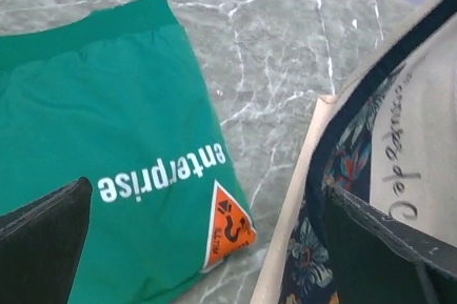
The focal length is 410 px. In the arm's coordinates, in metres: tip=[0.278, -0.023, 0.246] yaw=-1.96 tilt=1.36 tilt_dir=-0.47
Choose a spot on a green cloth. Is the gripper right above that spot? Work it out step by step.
Green cloth: at (98, 98)
Where the gripper would land: (125, 272)
Gap right in the picture ~ -0.040 m
Gap up in the picture ~ 0.138 m
Picture right, in the arm's axes = (cos(yaw), sin(yaw)) = (cos(-1.96), sin(-1.96)) = (-0.379, -0.925)
Picture up, in the arm's axes = (-sin(yaw), cos(yaw)) = (0.925, -0.379)
Move = gap right * picture right + gap up * picture up = -0.040 * (-0.379, -0.925) + 0.138 * (0.925, -0.379) = (0.143, -0.015) m
Target = tip + move = (0.278, -0.023) + (0.143, -0.015) = (0.421, -0.038) m
Distance to move = sqrt(0.143**2 + (-0.015)**2) = 0.144 m
Lined up (within 0.02 m)? 0.144 >= 0.02, so no
